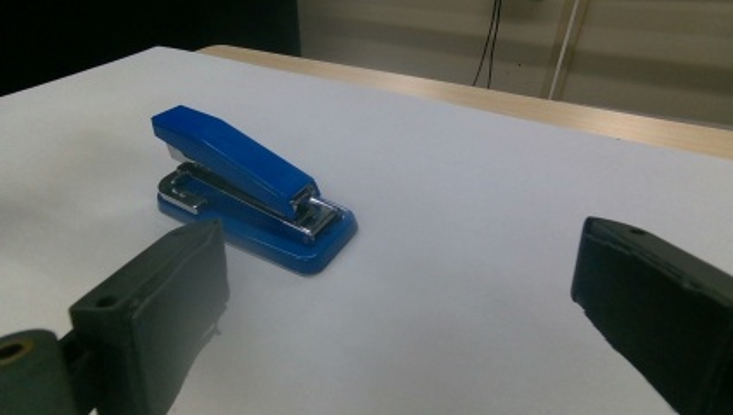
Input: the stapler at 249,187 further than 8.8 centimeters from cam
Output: Yes
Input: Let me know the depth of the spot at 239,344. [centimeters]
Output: The spot at 239,344 sits about 17.0 centimeters away.
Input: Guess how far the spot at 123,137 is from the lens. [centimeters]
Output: 33.3 centimeters, roughly.
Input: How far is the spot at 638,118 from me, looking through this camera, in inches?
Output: I'd estimate 14.3 inches.
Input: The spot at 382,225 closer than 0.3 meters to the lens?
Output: Yes
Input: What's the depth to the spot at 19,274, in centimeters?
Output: Looks like 20.9 centimeters.
